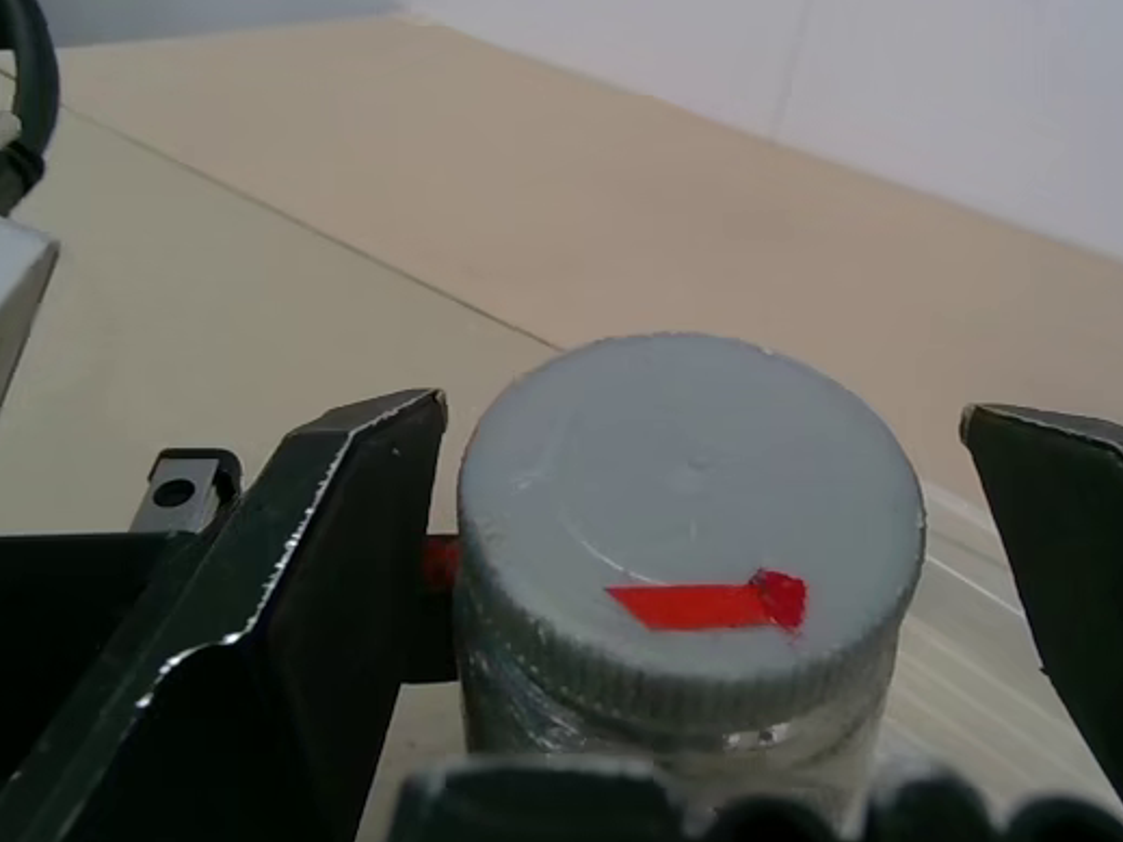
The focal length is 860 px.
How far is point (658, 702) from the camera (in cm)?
6.6
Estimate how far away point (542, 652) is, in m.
0.07
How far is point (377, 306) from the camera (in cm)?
37.2
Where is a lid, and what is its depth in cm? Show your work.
Location: (684, 492)
Edge pixels: (461, 532), (922, 532)
Apparent span = 922 − 461 = 461 px
Actual span ≈ 4.3 cm
Depth = focal length × actual span ÷ apparent span = 860 × 4.3 ÷ 461 = 8.0 cm
